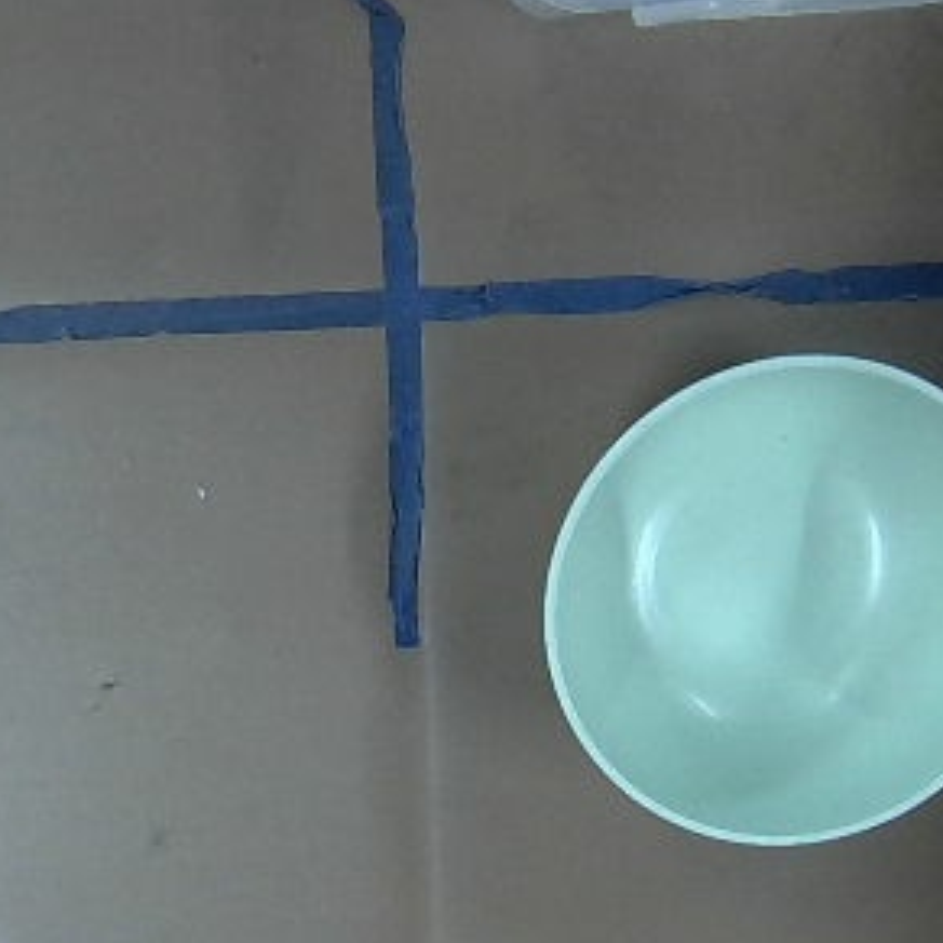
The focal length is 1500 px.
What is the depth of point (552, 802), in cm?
47.3
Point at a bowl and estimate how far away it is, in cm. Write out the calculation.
Position in the image: (802, 581)
Edge pixels: (795, 358), (795, 844)
Span in pixels = 844 - 358 = 486 px
True span: about 13.8 cm
Depth = focal length * true span / span in pixels = 1500 * 13.8 / 486 = 42.6 cm
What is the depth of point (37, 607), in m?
0.449
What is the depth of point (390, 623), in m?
0.455
